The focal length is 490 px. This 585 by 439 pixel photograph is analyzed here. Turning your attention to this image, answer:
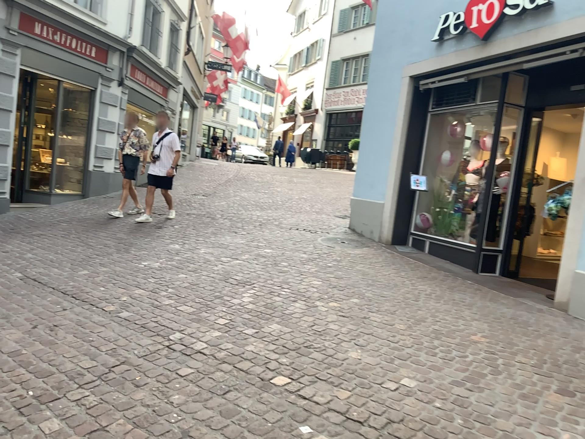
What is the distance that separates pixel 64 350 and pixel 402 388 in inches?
81.3

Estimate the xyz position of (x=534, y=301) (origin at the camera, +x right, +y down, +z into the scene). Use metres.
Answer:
(2.39, 0.79, 4.73)

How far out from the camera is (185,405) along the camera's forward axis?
2453mm

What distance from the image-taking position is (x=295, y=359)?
3.03 meters

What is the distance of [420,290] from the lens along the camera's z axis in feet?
15.8

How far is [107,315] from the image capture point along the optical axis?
3.68 meters

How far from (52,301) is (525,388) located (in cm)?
348

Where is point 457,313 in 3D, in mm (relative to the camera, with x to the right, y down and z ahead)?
(1434, 792, 4137)

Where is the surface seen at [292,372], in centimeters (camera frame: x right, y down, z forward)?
(3, 89, 284)

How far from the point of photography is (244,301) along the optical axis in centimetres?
412

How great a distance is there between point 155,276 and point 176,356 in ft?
6.38

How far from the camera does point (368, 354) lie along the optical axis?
3.16 m

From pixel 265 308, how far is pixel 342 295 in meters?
0.86

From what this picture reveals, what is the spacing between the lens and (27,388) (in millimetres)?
2564

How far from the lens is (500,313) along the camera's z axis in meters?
4.22

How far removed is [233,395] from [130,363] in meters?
0.73

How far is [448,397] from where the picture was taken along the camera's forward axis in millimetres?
2619
